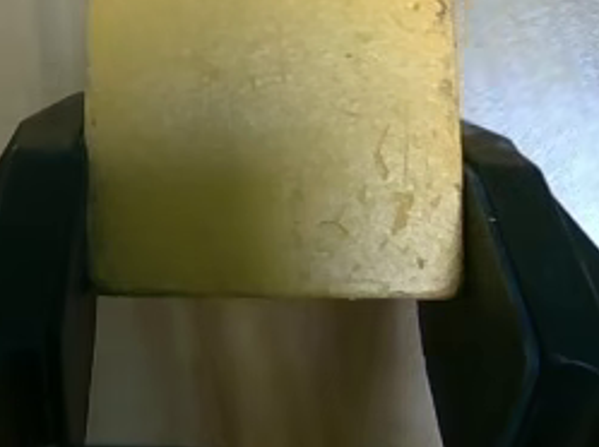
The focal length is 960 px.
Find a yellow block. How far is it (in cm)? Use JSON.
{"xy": [277, 140], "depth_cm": 10.2}
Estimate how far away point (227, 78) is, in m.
0.10
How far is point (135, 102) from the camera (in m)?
0.10
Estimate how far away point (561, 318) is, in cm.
8.3
